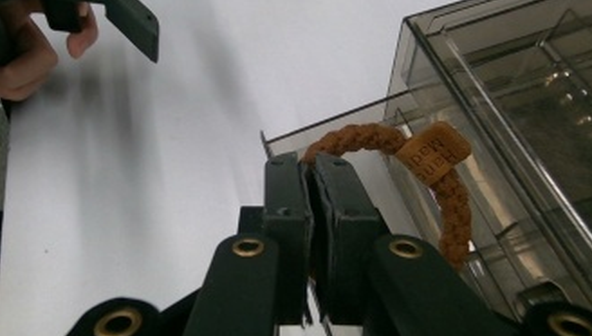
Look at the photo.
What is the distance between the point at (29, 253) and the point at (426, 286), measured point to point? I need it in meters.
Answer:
0.256m
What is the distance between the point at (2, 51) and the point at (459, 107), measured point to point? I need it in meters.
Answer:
0.254m
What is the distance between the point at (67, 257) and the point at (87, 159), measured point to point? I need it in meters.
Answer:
0.068m
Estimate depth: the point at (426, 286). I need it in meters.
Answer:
0.062m
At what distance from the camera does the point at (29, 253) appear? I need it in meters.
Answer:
0.234m
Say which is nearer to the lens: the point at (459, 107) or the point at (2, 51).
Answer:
the point at (459, 107)
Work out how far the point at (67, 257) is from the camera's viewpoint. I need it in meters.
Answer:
0.232m
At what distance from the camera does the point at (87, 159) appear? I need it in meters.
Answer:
0.261m
